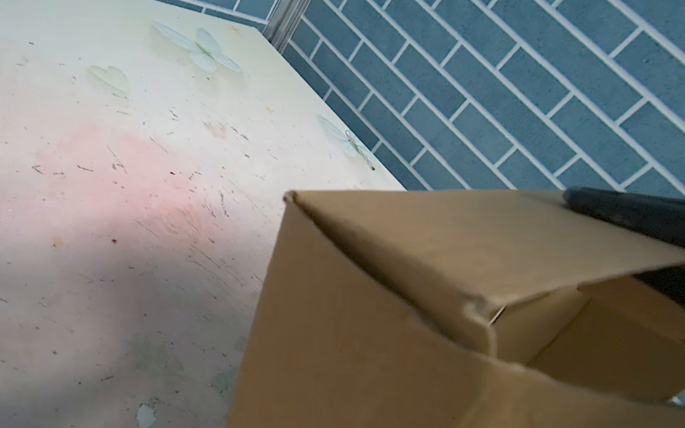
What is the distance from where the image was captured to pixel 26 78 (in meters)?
0.282

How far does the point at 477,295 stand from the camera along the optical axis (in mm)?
67

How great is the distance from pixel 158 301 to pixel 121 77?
233mm

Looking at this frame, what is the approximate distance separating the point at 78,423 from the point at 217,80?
16.07 inches

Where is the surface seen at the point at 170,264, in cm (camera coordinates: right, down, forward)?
(-11.3, 3.1, 25.4)

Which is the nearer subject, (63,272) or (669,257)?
(669,257)

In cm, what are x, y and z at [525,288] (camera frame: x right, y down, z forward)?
(2.9, 1.2, 7.3)

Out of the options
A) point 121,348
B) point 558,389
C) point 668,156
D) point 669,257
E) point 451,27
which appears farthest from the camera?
point 451,27

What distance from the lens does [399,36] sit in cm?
72.3

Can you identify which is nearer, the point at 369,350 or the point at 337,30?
the point at 369,350

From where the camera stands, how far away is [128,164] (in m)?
0.292

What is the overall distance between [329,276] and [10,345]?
16.9 cm

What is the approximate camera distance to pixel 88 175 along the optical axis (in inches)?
10.19

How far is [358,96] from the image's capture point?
766mm

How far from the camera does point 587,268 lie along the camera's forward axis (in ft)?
0.293

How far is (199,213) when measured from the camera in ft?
1.012

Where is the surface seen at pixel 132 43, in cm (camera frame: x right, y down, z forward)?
(-21.8, -16.1, 42.0)

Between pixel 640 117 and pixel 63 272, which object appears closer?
pixel 63 272

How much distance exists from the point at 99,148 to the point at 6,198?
8.6cm

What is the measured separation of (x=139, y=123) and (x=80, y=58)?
7.7 cm

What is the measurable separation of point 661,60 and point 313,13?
482 mm

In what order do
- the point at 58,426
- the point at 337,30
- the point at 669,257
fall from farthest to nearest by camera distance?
the point at 337,30, the point at 58,426, the point at 669,257

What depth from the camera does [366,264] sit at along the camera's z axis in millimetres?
81
